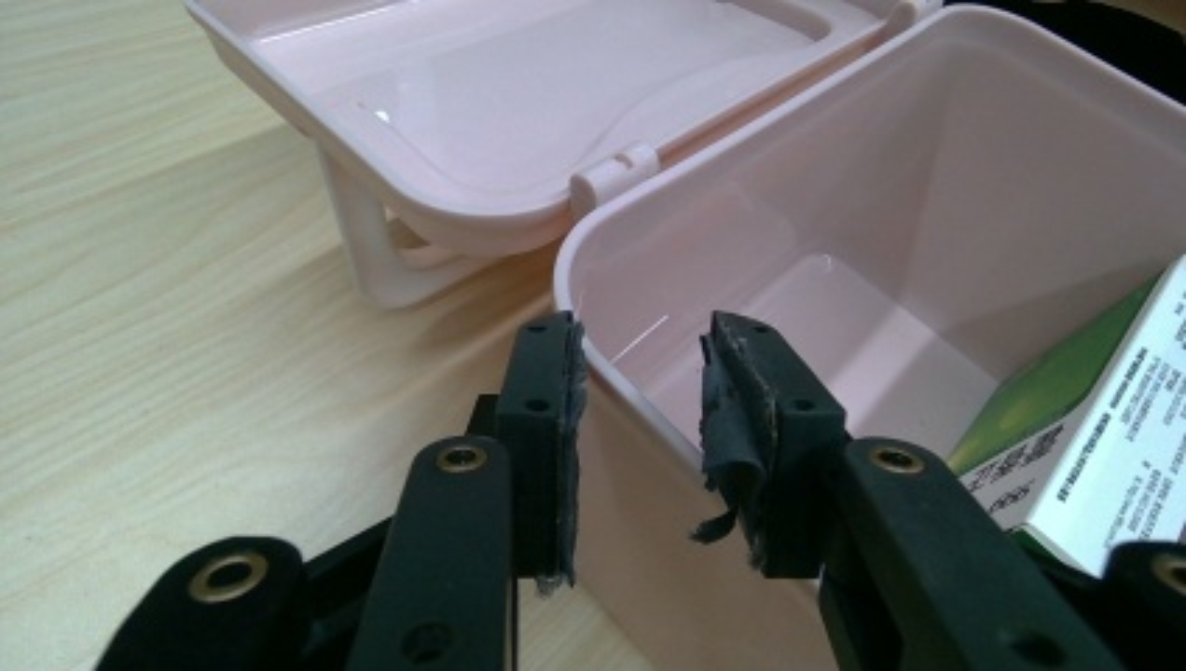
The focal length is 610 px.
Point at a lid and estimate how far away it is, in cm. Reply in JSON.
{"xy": [479, 96], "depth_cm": 19.7}
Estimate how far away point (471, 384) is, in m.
0.239
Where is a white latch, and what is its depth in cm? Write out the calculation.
Pixel: (627, 169)
Endpoints: (572, 199), (655, 151)
Span in the image = sqrt((655 - 572)^2 + (199 - 151)^2) = 96 px
Real span: about 2.0 cm
Distance = focal length * real span / span in the image = 610 * 2.0 / 96 = 12.7 cm
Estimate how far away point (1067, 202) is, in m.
0.221
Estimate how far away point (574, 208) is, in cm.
12.5
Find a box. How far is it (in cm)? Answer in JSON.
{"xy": [1069, 454], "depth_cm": 14.8}
